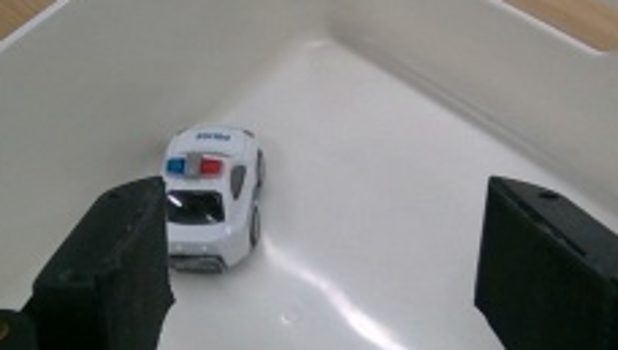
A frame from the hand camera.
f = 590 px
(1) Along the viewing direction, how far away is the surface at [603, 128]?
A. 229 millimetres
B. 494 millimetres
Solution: A
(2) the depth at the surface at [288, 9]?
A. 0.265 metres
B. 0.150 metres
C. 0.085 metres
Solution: A
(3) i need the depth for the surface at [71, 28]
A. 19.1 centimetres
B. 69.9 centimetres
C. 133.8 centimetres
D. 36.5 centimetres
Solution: A
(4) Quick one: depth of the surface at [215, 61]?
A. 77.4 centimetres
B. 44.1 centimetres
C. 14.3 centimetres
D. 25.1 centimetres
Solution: D
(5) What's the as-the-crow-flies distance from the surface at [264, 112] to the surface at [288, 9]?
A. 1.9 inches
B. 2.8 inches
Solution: A
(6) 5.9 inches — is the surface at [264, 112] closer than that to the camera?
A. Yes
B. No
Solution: B
